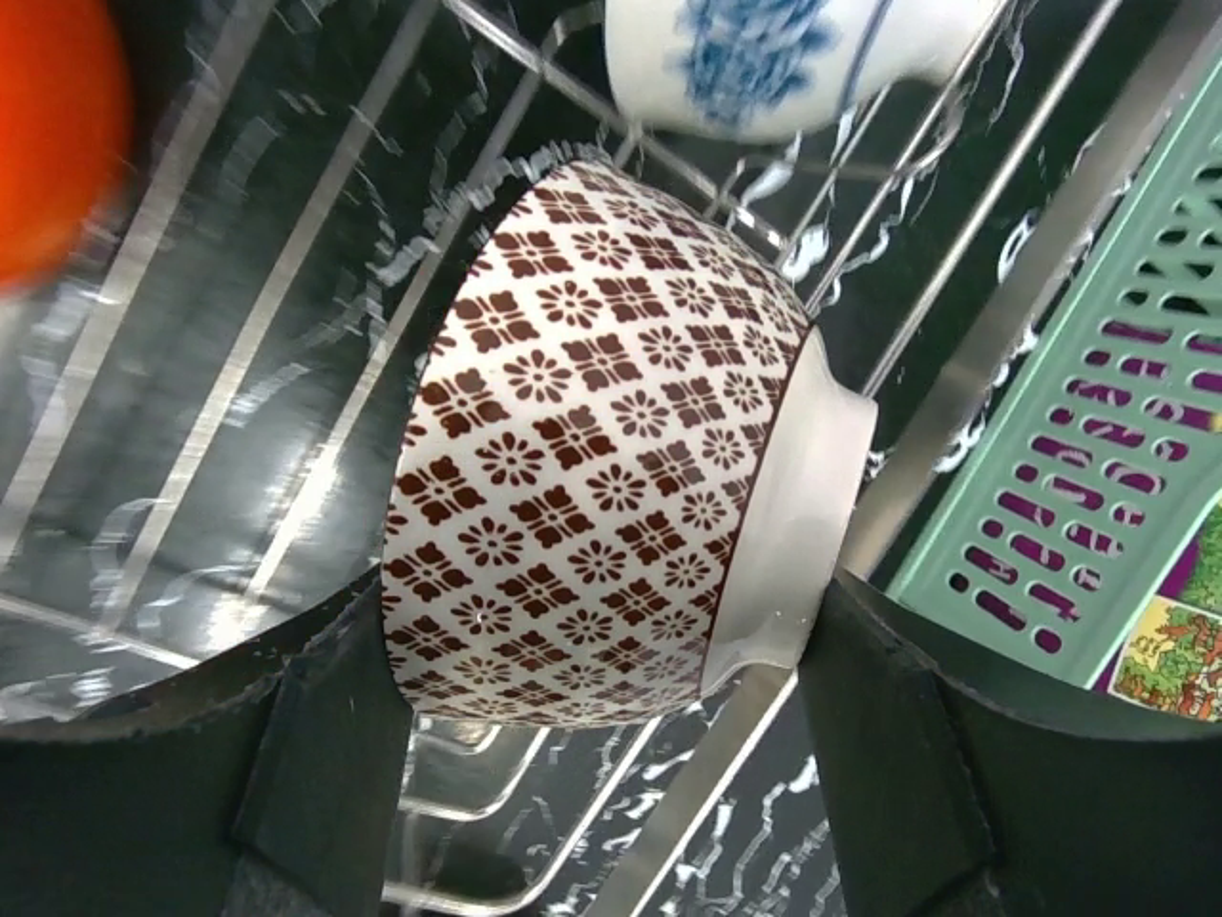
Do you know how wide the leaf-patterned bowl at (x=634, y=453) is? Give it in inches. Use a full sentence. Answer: For the leaf-patterned bowl at (x=634, y=453), the width is 2.7 inches.
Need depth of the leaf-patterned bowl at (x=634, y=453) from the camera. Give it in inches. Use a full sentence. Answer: By my estimate, the leaf-patterned bowl at (x=634, y=453) is 4.0 inches from the camera.
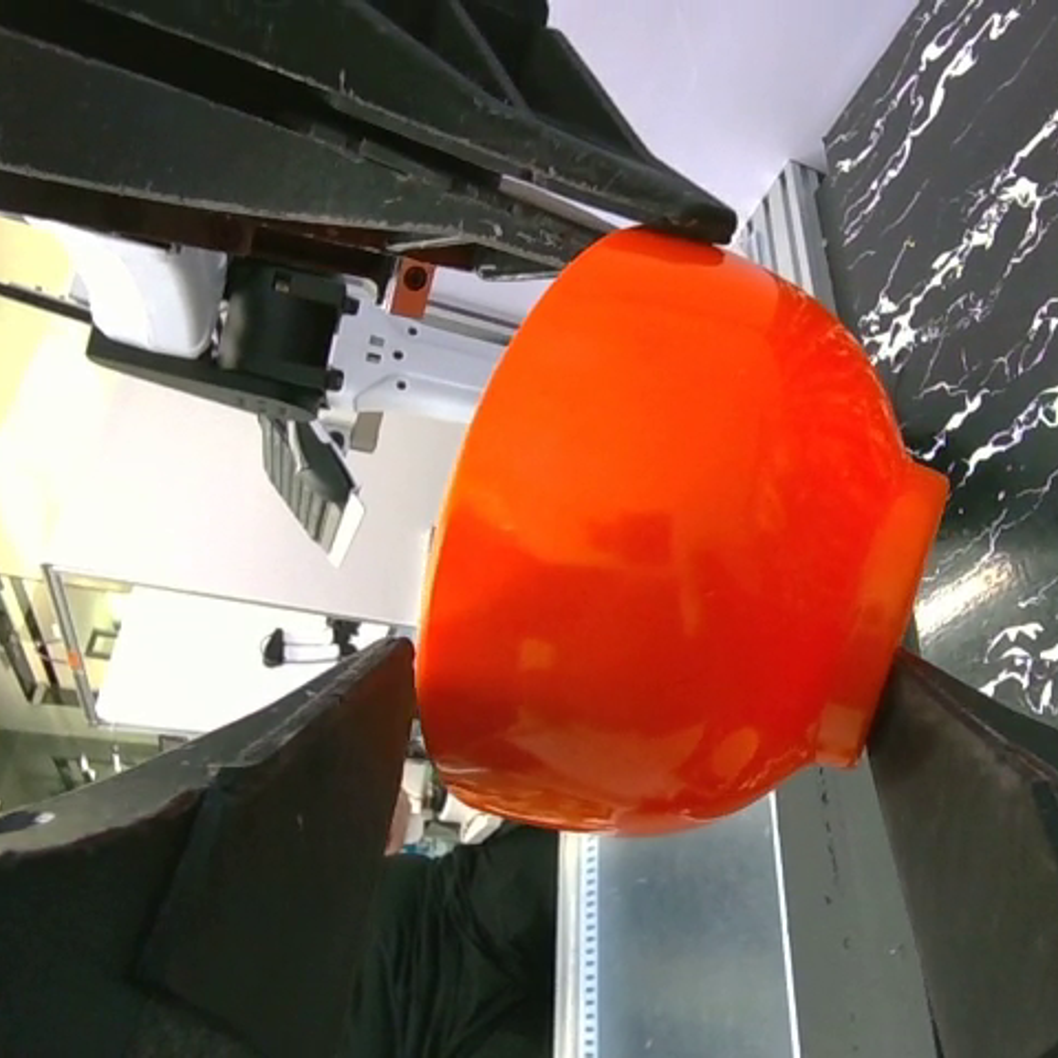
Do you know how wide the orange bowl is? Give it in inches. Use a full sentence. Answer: For the orange bowl, the width is 2.5 inches.
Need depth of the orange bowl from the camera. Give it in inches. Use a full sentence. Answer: By my estimate, the orange bowl is 4.4 inches from the camera.
